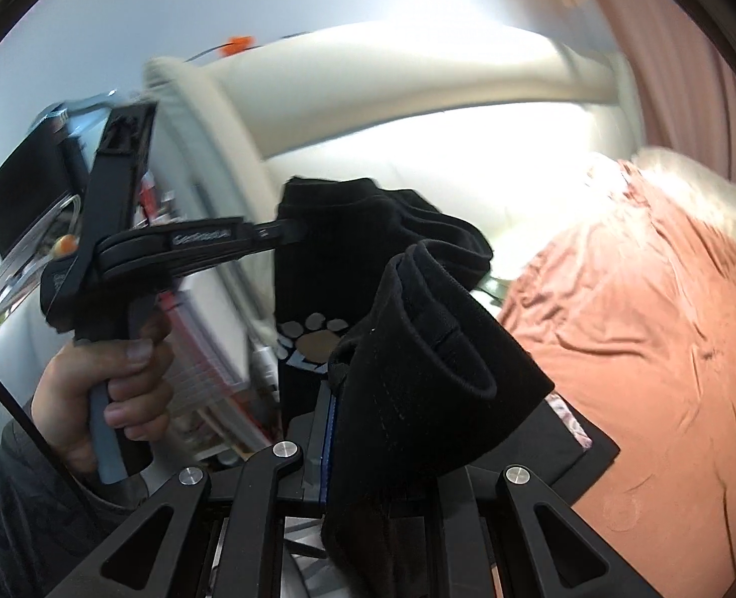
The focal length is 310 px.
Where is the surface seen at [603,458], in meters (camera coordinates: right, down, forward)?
(0.232, 0.152, 0.218)

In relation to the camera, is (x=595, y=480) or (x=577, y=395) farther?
(x=577, y=395)

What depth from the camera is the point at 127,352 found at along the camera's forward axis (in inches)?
5.02

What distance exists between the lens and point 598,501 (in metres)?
0.184

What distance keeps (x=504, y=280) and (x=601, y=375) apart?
24.5cm

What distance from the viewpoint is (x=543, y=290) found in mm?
466

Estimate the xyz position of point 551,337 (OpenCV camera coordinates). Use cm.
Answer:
(25.0, 5.1, 38.1)

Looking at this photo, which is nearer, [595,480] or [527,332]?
[595,480]

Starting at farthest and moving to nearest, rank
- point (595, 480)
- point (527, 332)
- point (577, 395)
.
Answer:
point (527, 332) > point (577, 395) > point (595, 480)

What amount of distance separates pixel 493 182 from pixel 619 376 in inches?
20.94

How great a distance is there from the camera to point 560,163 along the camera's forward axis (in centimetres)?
66.6

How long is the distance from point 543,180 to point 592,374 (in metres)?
0.529

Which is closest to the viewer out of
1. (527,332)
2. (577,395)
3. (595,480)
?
(595,480)

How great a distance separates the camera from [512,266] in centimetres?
52.6

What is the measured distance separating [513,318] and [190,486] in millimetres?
454

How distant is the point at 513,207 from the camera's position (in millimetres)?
623

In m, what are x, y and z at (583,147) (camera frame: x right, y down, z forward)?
(0.654, -0.462, 0.719)

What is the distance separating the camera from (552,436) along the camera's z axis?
0.264m

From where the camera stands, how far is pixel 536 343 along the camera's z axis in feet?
1.246

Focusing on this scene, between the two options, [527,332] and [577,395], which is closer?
[577,395]

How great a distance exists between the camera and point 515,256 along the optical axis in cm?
54.0

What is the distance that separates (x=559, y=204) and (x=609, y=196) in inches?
5.70
